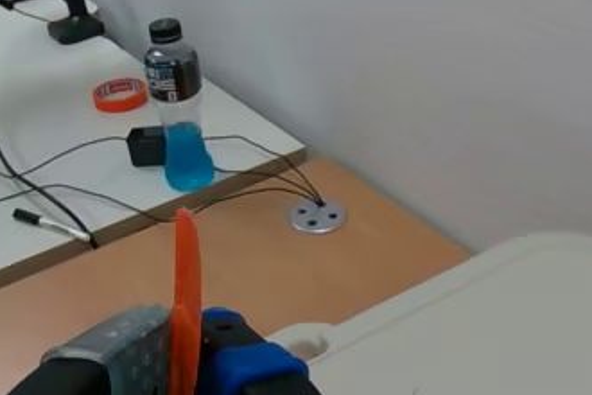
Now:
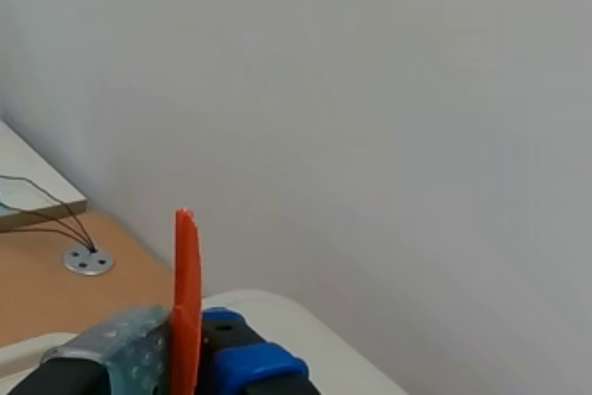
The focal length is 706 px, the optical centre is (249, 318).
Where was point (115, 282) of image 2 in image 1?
[348, 238]
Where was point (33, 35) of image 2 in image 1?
out of view
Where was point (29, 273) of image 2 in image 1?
[256, 241]
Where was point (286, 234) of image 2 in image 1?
[566, 148]
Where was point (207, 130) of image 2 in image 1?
[442, 34]
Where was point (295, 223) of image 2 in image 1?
[578, 131]
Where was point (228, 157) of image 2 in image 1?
[475, 62]
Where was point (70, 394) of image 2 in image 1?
on the gripper
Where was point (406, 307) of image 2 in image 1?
out of view
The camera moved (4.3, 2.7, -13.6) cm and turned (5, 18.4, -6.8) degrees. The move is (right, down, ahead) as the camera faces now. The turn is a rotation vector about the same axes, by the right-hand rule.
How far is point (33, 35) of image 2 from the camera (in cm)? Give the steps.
Same point in image 1: out of view, so can't triangulate
Depth by eye ≈ 117.1 cm
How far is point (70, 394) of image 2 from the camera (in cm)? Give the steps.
Same point in image 1: it moves with the camera, so can't triangulate
Depth by eye ≈ 9.2 cm
